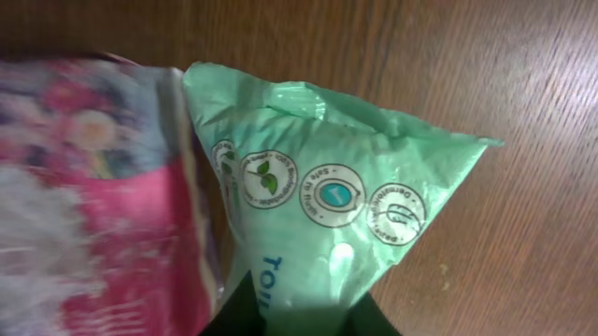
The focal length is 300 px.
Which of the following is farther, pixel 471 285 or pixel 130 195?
pixel 471 285

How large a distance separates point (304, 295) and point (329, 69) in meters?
0.11

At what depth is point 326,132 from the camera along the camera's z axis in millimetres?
81

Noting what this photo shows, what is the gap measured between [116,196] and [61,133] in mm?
27

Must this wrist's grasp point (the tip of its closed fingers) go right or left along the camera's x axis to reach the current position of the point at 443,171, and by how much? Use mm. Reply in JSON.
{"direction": "right", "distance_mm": 41}

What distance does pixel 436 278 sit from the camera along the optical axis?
0.552 ft

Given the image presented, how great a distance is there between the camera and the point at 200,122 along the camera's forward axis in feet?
0.29

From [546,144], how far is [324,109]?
0.415 ft

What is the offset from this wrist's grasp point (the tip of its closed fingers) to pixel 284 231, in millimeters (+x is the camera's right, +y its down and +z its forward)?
(-3, -20, -23)

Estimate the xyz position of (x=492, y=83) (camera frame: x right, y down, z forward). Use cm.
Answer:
(9.3, -3.9, 14.2)

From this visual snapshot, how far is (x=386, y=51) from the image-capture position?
14.0 centimetres

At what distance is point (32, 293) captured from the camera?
10.8 cm

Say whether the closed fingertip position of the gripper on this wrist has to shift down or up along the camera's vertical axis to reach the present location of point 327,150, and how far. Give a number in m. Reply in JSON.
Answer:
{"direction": "up", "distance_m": 0.039}

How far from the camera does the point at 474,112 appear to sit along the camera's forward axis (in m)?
0.14

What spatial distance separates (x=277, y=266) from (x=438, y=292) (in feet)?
0.46

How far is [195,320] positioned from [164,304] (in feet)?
0.06

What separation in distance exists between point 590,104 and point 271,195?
164 mm

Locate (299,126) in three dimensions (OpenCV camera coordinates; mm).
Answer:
(1, -11, 82)

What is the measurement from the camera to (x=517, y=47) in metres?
0.14

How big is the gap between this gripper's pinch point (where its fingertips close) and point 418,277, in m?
0.10

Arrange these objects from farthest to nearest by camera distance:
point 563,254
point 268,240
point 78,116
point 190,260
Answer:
point 563,254 → point 190,260 → point 78,116 → point 268,240

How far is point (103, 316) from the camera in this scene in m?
0.11

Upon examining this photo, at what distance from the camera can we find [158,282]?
0.12 m

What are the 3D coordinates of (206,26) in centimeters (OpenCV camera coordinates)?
(-4.2, -6.6, 14.1)

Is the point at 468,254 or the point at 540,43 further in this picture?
the point at 468,254

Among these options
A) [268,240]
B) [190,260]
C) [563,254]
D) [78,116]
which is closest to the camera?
[268,240]
